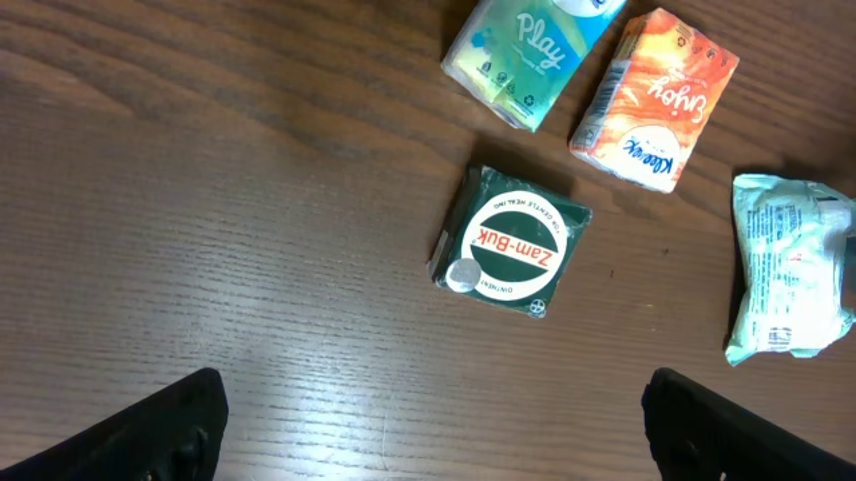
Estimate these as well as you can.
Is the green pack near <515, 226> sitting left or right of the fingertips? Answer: Right.
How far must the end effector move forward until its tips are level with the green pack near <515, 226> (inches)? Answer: Approx. 4.6 in.
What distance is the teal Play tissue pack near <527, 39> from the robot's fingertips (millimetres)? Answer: Approx. 152 mm.
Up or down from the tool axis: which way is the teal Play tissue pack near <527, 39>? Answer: Up.
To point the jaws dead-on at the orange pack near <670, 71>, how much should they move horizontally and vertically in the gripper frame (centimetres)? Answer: Right: 11.3 cm; up: 5.5 cm.
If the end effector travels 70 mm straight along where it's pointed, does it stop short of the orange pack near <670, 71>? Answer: Yes.
